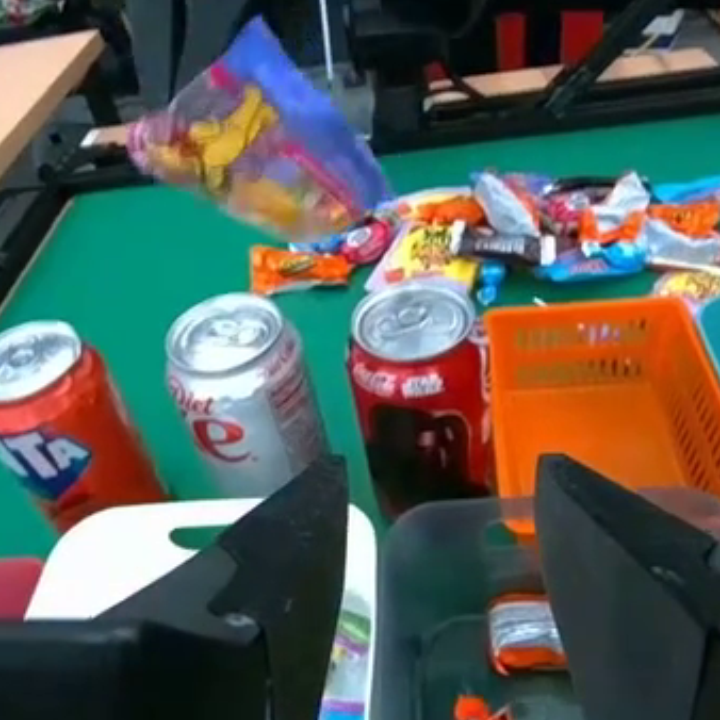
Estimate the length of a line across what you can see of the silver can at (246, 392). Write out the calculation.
Actual size ≈ 5.9 cm
Edge pixels: (186, 420), (304, 366)
Size in pixels = sqrt((304 - 186)^2 + (420 - 366)^2) = 130 px
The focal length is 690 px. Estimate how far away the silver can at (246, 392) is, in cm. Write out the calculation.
Distance from the camera = focal length * actual size / size in pixels = 690 * 5.9 / 130 = 31.3 cm
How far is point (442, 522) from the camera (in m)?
0.281
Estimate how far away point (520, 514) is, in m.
0.283
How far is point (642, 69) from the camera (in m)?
0.757
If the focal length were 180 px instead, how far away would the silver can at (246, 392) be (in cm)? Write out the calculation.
Distance from the camera = focal length * actual size / size in pixels = 180 * 5.9 / 130 = 8.2 cm
